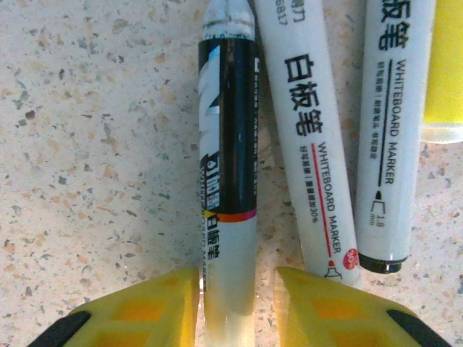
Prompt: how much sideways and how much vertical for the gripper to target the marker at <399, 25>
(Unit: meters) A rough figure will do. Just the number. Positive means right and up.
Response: (0.04, 0.07)

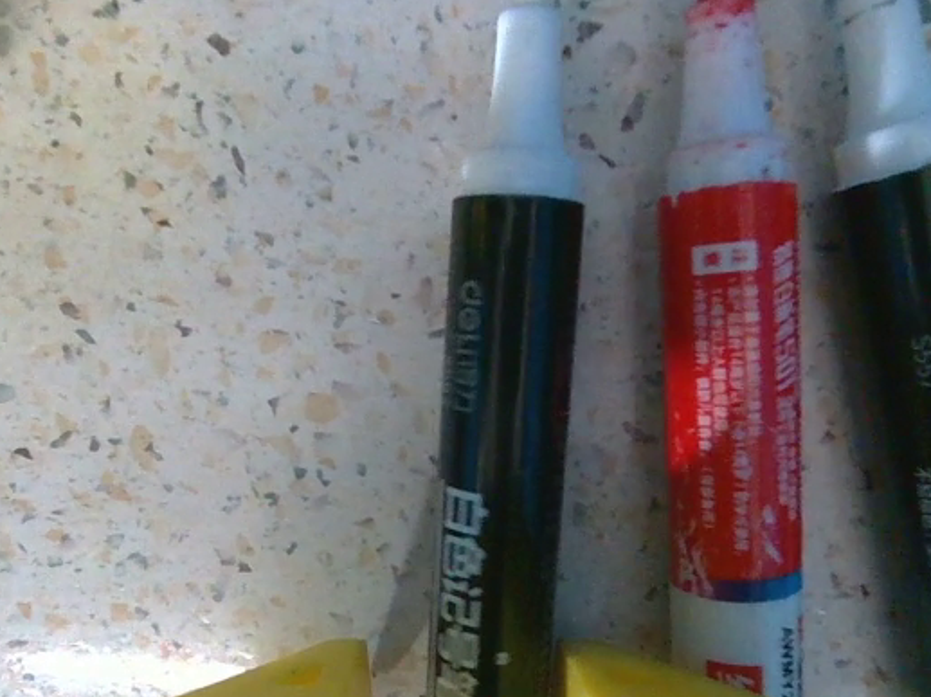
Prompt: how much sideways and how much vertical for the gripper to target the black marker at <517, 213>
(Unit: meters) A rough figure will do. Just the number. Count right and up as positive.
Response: (0.01, 0.06)

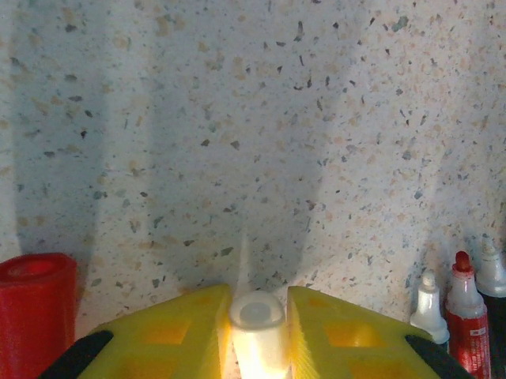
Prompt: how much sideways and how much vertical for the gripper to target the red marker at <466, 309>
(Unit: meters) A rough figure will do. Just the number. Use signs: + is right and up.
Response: (0.08, -0.03)

